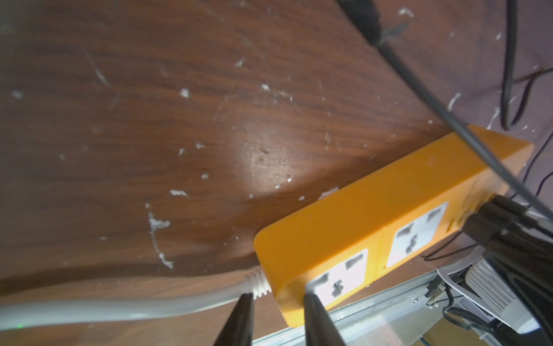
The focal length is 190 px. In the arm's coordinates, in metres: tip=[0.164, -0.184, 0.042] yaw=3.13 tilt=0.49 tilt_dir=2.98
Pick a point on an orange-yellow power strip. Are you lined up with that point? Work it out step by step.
Orange-yellow power strip: pixel (346, 239)
Where the gripper would land: (276, 290)
Error right in the image ≈ 0.031 m
Error up in the image ≈ 0.026 m
Image right, in the arm's axes = (cos(yaw), sin(yaw)) = (cos(3.13), sin(3.13)) = (-1.000, 0.012)
Image up, in the arm's axes = (-sin(yaw), cos(yaw)) = (-0.012, -1.000)
Move = error right × image right + error up × image up = 0.031 × (-1.000, 0.012) + 0.026 × (-0.012, -1.000) = (-0.031, -0.026) m
New position = tip + move = (0.164, -0.184) + (-0.031, -0.026) = (0.133, -0.210) m
Length of the move = √((-0.031)² + (-0.026)²) = 0.040 m
Lined up (within 0.02 m)? 0.040 ≥ 0.02, so no
